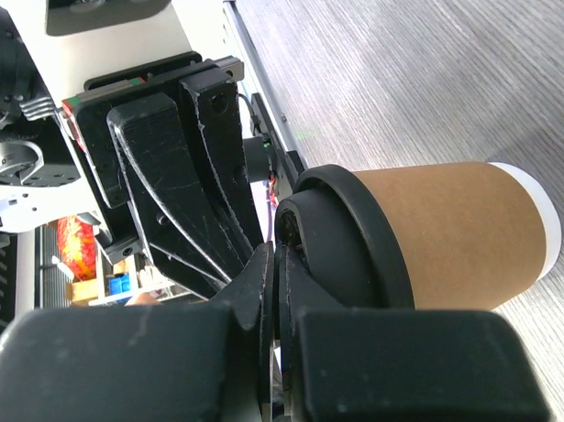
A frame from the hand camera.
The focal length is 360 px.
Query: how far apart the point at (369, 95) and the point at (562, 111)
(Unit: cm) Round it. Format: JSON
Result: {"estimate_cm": 14}
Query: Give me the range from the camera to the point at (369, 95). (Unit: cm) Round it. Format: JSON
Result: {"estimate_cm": 26}
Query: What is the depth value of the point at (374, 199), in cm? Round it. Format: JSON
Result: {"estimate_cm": 12}
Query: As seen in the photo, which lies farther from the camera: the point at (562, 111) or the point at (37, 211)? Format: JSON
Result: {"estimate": "point at (37, 211)"}
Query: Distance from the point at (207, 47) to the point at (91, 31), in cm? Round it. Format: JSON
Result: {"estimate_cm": 62}
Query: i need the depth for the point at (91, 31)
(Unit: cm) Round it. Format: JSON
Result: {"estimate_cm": 13}
